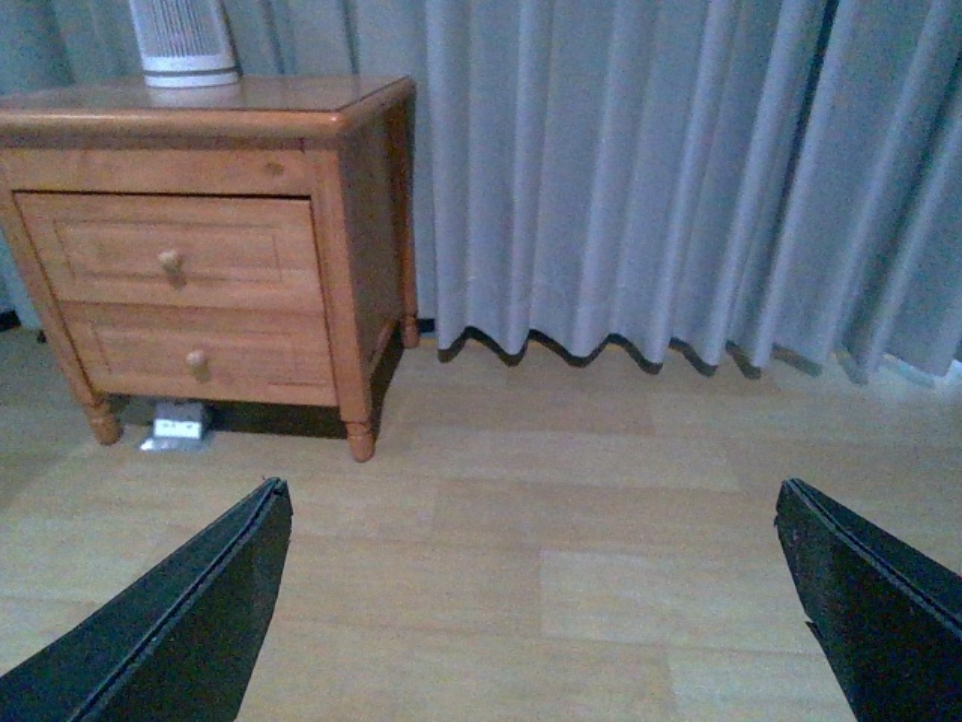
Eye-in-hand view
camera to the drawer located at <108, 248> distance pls I'd say 74.5 cm.
